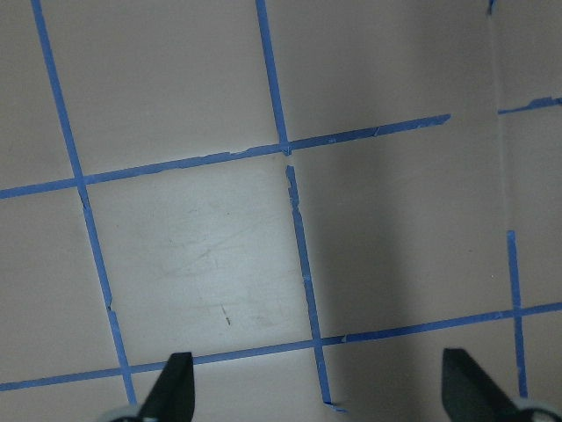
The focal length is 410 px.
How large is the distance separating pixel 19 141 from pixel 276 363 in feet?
1.298

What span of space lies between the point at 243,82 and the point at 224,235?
0.173 metres

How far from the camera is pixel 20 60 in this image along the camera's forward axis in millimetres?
447

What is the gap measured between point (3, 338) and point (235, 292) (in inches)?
11.71

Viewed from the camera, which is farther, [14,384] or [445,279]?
[14,384]

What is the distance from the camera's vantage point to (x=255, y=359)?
505 mm

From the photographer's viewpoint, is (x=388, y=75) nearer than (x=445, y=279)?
Yes

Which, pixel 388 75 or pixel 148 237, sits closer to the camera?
pixel 388 75

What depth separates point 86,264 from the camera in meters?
0.488

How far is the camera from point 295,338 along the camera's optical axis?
0.500 metres

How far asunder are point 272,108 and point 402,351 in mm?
327

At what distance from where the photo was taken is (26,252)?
486 mm

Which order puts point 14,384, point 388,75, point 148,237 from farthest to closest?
point 14,384
point 148,237
point 388,75

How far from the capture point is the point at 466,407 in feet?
0.389

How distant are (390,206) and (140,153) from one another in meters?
0.290

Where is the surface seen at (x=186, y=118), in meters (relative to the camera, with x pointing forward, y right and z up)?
(0.456, -0.113, 0.103)

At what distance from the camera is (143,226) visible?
0.479m

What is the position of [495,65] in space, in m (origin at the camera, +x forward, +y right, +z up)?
(0.441, 0.223, 0.156)

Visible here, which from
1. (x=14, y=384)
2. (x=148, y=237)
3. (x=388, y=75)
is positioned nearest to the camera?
(x=388, y=75)

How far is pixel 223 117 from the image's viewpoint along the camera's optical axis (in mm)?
455

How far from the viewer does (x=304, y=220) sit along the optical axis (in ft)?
1.557

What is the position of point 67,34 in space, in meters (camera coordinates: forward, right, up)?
(0.441, -0.239, 0.190)

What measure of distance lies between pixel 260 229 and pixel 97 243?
0.193 m
